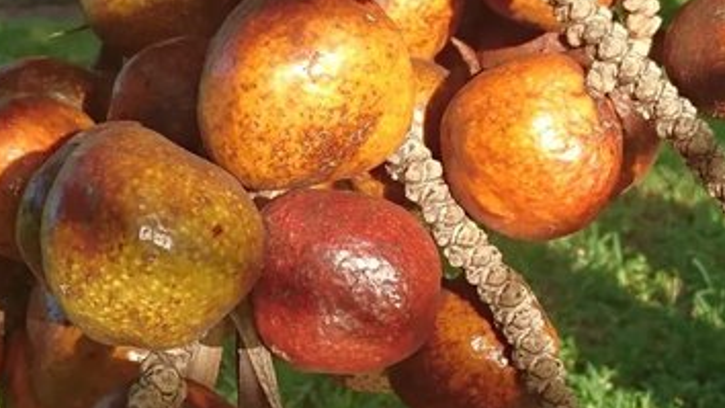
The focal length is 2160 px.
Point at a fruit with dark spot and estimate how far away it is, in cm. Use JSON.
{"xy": [148, 238], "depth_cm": 40.6}
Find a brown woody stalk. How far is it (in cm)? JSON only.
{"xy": [627, 64], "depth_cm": 44.9}
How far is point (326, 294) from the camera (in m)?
0.42
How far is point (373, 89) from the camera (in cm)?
42.6
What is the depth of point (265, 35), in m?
0.42
